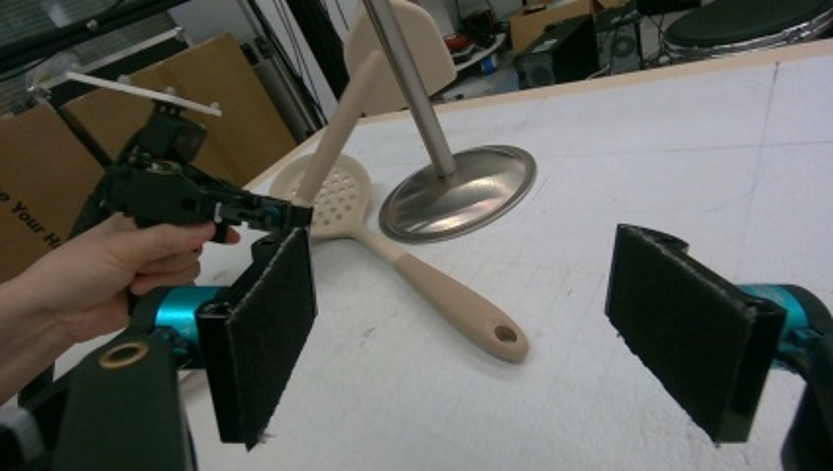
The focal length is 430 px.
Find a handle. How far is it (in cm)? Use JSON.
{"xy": [466, 309], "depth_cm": 23.4}
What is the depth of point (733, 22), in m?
0.957
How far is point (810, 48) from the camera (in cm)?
33.9
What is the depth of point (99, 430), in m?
0.048
